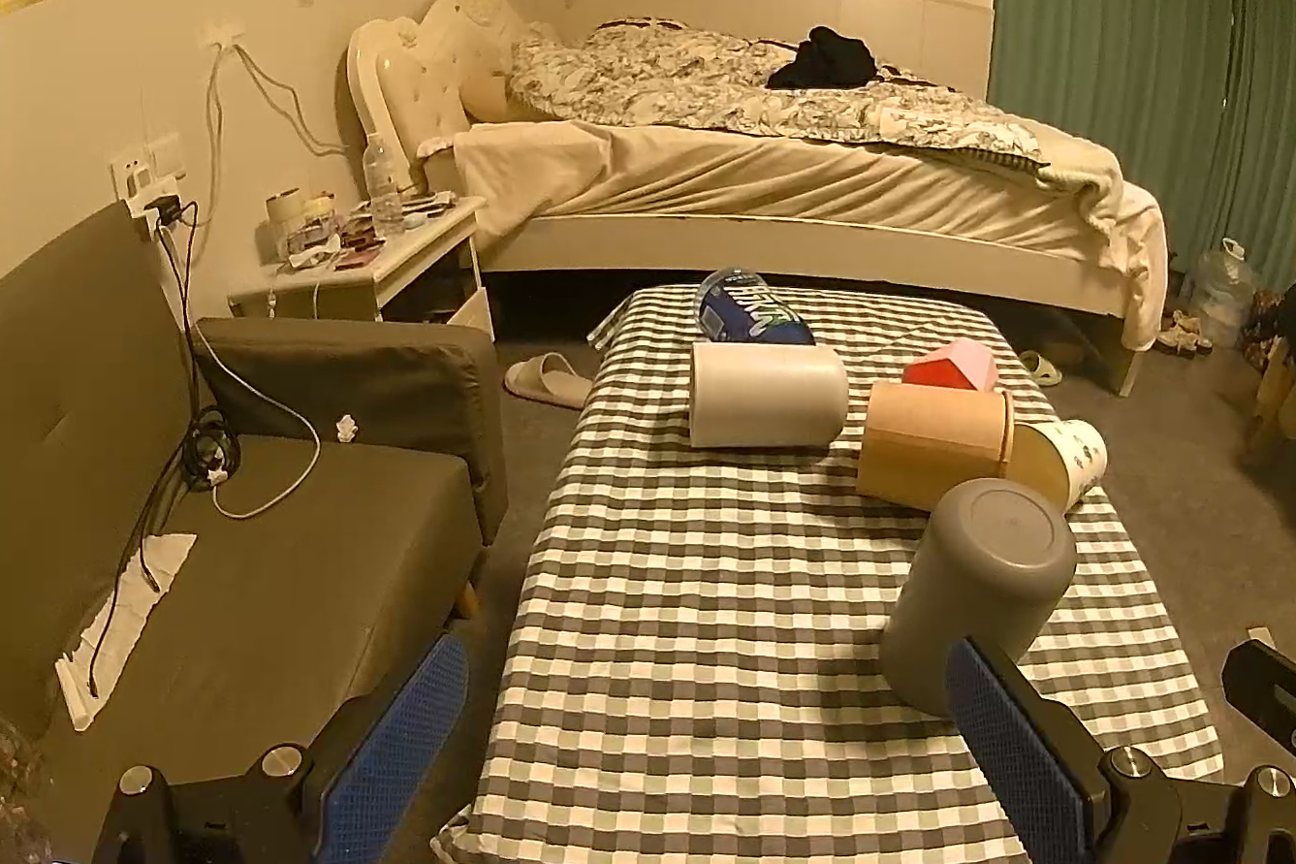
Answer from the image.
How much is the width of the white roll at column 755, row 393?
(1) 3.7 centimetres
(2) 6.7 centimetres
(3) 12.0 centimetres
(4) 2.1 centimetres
2
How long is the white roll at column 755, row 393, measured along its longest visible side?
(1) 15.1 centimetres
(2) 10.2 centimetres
2
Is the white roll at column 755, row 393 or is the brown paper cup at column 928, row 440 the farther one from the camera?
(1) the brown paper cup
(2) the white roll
2
